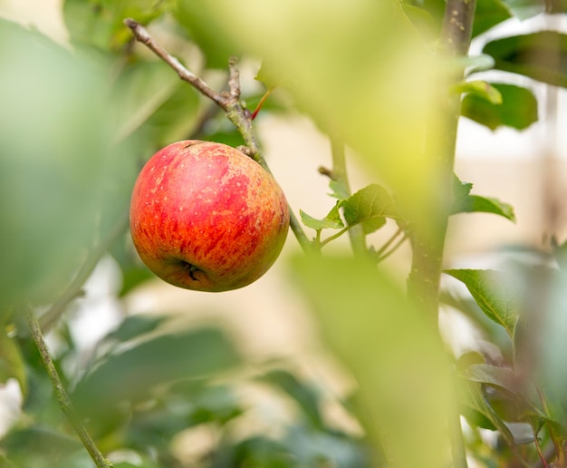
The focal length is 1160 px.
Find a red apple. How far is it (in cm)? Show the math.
Position in the image: (207, 216)
Edge pixels: (137, 180), (278, 254)
Size in pixels = sqrt((278 - 137)**2 + (254 - 180)**2) = 159 px
True size ~ 7.3 cm
Distance = focal length * true size / size in pixels = 1160 * 7.3 / 159 = 53.3 cm
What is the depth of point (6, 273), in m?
0.263
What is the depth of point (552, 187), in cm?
31.3
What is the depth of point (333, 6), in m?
0.253
